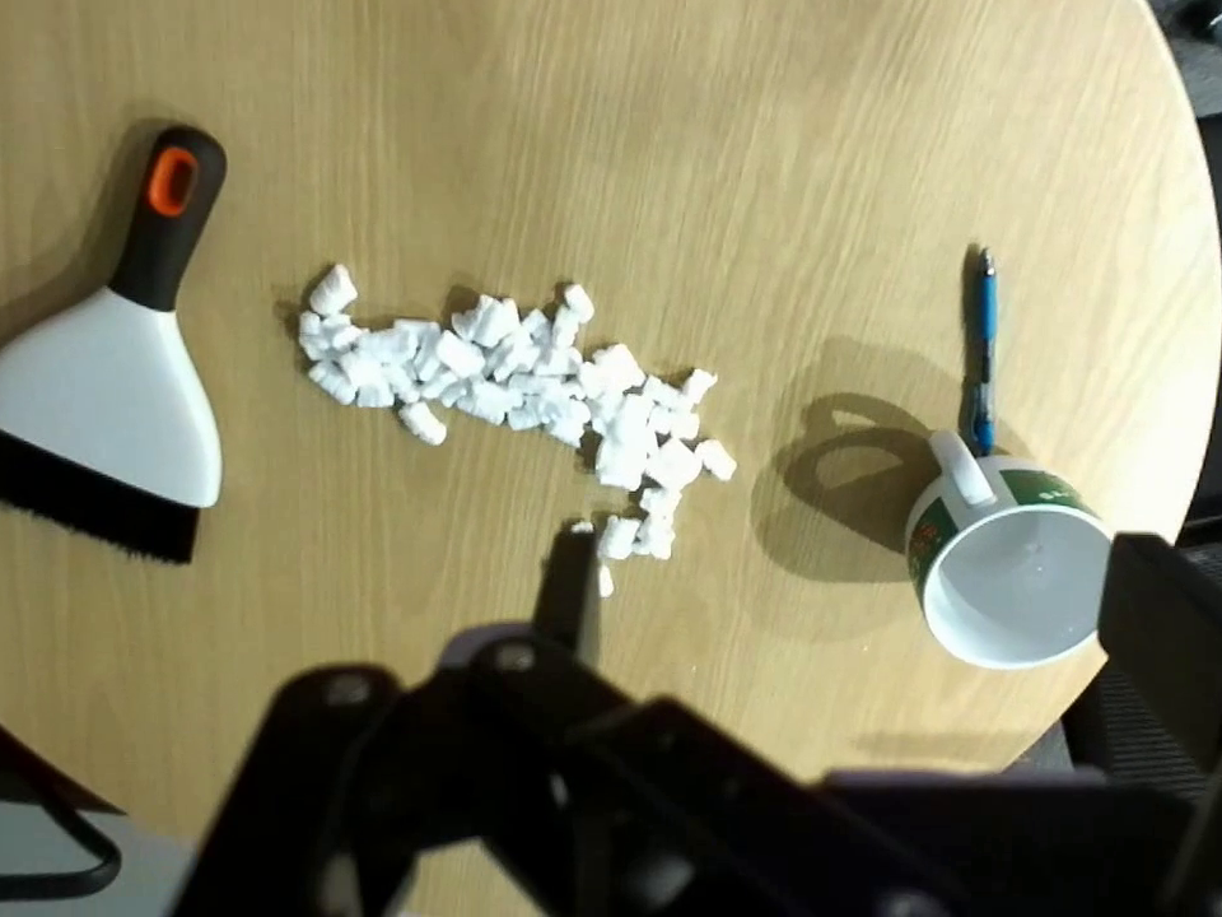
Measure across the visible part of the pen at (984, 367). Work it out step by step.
Physical span ≈ 13.2 cm
Endpoints: (983, 455), (987, 251)
Span in pixels = √((987 - 983)² + (455 - 251)²) = 204 px
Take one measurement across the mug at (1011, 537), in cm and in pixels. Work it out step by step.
Physical span ≈ 13.3 cm
Endpoints: (977, 665), (1032, 462)
Span in pixels = √((1032 - 977)² + (665 - 462)²) = 210 px
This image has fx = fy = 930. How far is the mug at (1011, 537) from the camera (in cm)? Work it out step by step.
Distance from the camera = focal length × physical span / span in pixels = 930 × 13.3 / 210 = 58.9 cm
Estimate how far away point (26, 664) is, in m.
0.678
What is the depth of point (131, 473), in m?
0.567
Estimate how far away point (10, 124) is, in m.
0.501
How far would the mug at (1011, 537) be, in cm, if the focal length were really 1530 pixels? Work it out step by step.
Distance from the camera = focal length × physical span / span in pixels = 1530 × 13.3 / 210 = 96.9 cm
